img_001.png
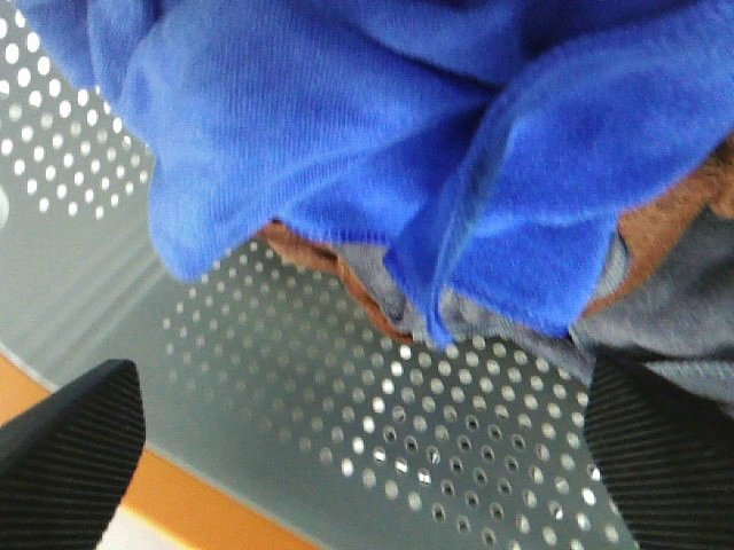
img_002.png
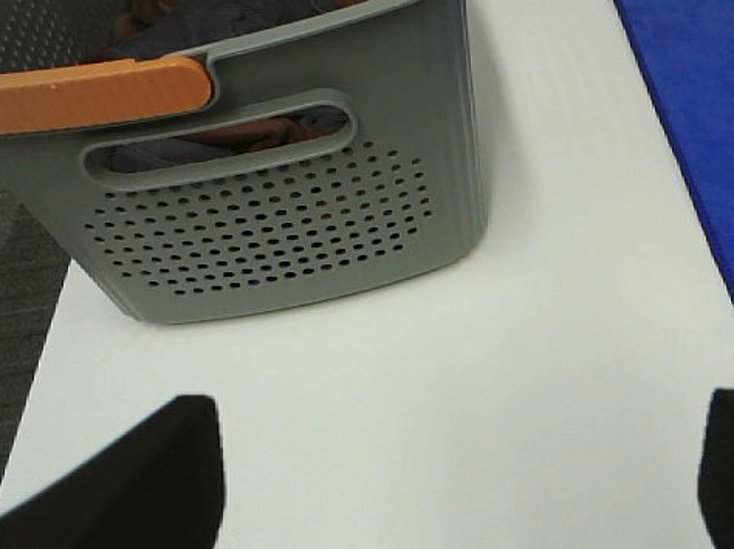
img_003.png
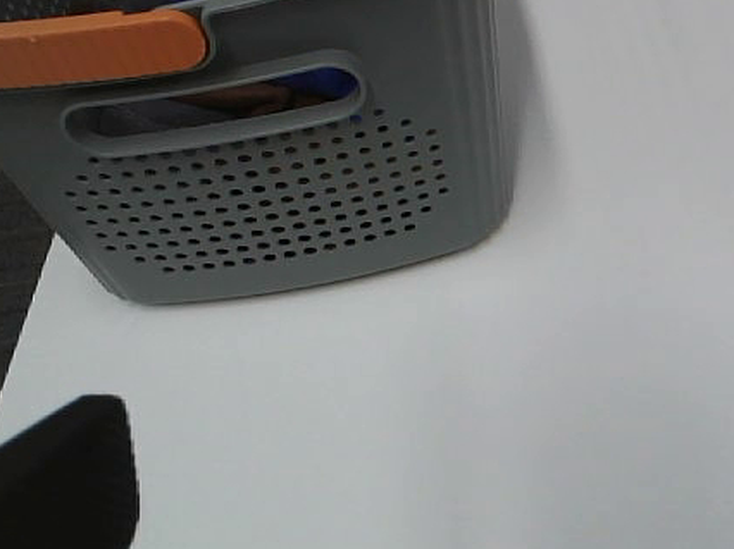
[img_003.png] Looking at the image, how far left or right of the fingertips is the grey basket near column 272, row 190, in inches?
3.4 inches left

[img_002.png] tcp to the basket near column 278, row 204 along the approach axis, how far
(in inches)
10.3 inches

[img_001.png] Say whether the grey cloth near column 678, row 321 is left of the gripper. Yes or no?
no

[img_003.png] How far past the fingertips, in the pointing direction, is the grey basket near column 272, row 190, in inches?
10.6 inches

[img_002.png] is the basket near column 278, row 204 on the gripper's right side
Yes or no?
no

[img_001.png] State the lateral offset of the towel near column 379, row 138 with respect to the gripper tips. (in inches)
0.2 inches right

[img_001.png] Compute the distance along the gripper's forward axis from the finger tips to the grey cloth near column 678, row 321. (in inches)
3.0 inches

